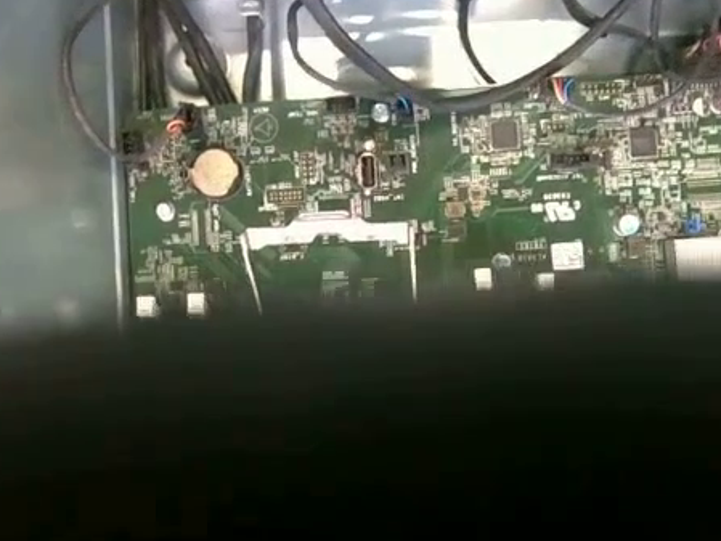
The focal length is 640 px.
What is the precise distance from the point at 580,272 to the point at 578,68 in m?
0.091

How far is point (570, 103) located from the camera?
0.244 m

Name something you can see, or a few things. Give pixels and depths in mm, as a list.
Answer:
- round coin battery [215,172]: 269 mm

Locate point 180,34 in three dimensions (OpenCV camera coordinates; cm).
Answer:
(-7.9, -10.5, 28.4)

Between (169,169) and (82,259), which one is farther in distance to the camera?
(169,169)

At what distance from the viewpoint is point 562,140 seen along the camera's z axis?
0.261m

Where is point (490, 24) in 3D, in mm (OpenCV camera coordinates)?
(58, -109, 276)

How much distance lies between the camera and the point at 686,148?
0.256 meters

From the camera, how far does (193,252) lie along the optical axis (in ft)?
0.905

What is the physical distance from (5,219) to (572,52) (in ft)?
0.691

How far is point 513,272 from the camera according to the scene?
261 millimetres

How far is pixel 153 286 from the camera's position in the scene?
0.277 meters

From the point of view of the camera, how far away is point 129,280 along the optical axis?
277 millimetres

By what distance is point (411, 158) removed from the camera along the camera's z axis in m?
0.267

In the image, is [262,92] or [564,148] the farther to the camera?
[262,92]

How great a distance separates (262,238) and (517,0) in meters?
0.154
